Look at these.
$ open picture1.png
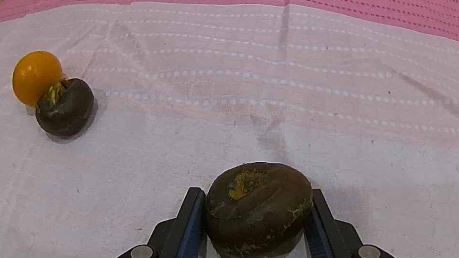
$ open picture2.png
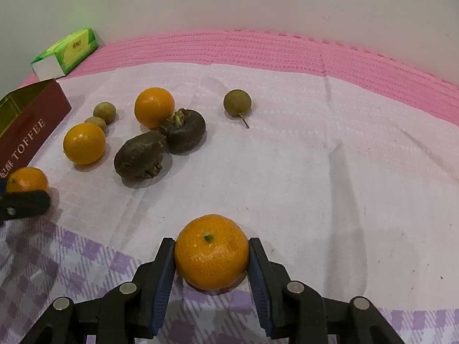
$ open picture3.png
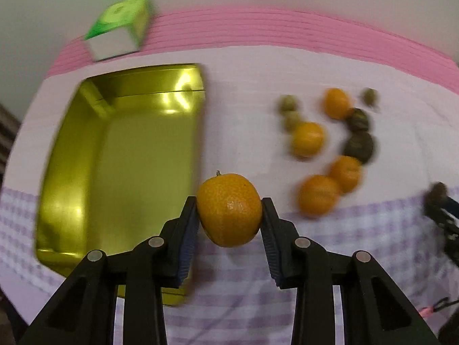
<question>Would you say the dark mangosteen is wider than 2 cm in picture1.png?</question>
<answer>yes</answer>
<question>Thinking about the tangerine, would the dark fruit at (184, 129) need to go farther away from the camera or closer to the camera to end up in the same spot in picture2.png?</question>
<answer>closer</answer>
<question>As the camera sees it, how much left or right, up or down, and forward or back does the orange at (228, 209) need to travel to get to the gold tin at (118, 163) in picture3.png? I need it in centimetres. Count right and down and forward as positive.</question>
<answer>-12.9, -1.2, +12.2</answer>
